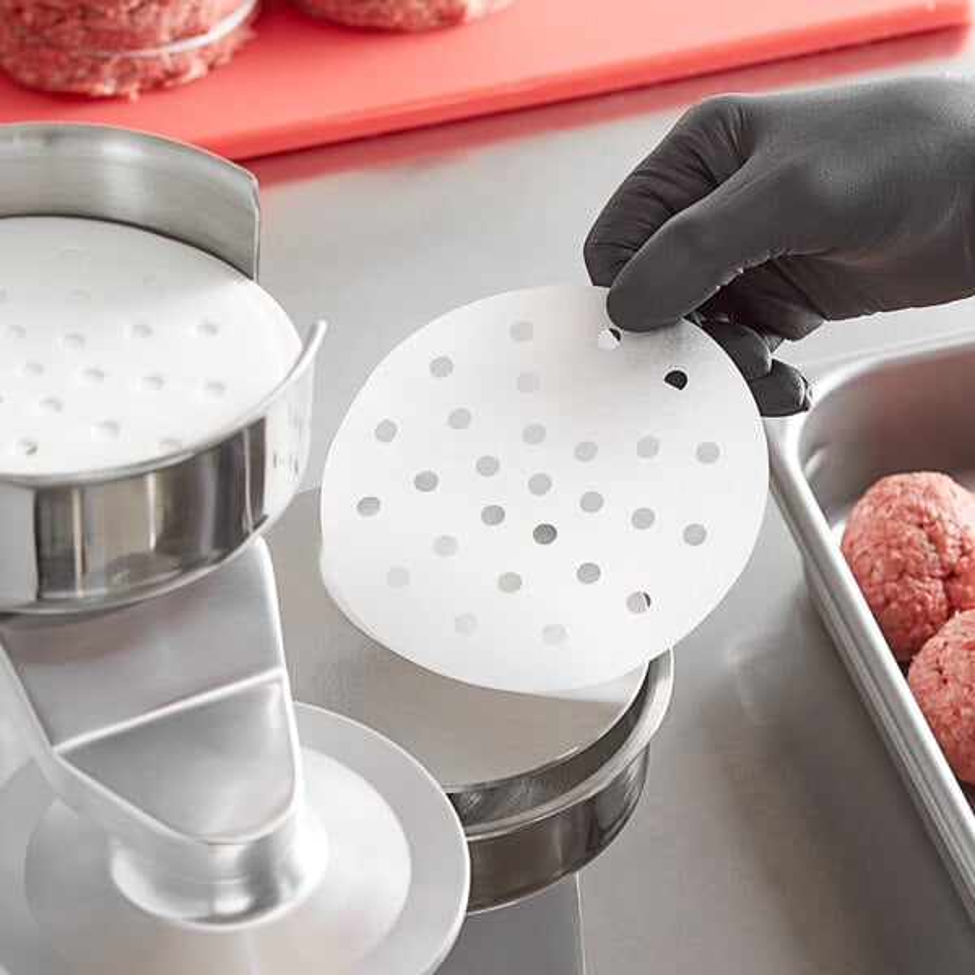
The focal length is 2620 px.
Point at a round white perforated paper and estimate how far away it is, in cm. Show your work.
Position in the image: (543, 491)
Edge pixels: (325, 553), (761, 429)
Apparent size = sqrt((761 - 325)**2 + (553 - 429)**2) = 453 px
Actual size ~ 12.8 cm
Depth = focal length * actual size / apparent size = 2620 * 12.8 / 453 = 74.0 cm
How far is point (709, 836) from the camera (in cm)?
92.2
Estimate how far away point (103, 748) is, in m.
0.572
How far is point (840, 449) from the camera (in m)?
1.077
